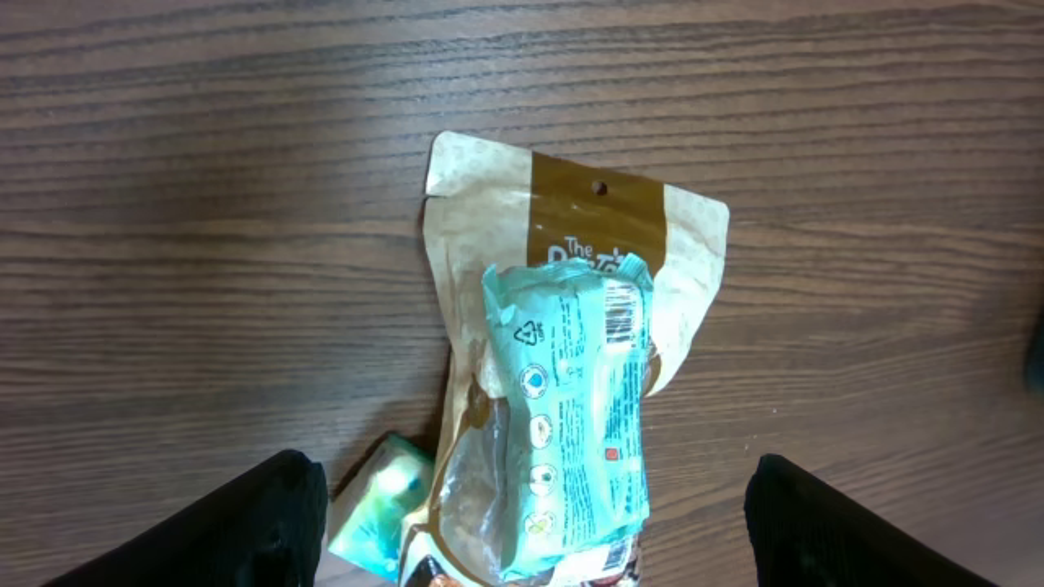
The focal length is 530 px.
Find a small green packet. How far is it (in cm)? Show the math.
Pixel: (566, 310)
Endpoints: (566, 262), (584, 548)
Apparent size = sqrt((584 - 566)^2 + (548 - 262)^2) = 287 px
True size: about 11.8 cm
Distance from the camera = focal length * true size / apparent size = 530 * 11.8 / 287 = 21.8 cm
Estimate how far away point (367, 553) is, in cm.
23.7
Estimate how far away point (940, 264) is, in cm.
33.2
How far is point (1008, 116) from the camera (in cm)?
31.2
